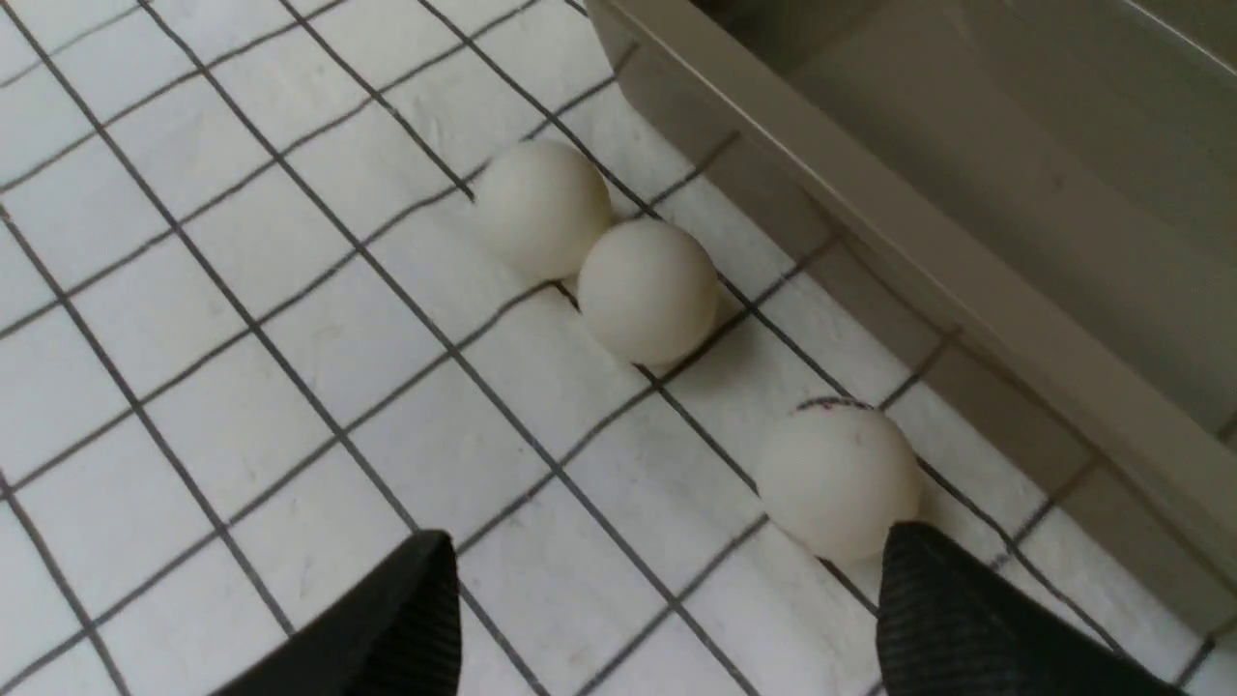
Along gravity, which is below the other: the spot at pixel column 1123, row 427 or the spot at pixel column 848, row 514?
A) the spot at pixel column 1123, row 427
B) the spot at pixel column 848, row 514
B)
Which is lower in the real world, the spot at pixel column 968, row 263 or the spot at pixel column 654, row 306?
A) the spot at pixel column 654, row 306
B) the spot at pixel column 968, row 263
A)
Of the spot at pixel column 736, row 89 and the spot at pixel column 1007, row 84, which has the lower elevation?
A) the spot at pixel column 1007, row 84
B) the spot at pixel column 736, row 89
A)
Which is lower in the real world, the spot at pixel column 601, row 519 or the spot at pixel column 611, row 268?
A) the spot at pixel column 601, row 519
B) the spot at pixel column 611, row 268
A)
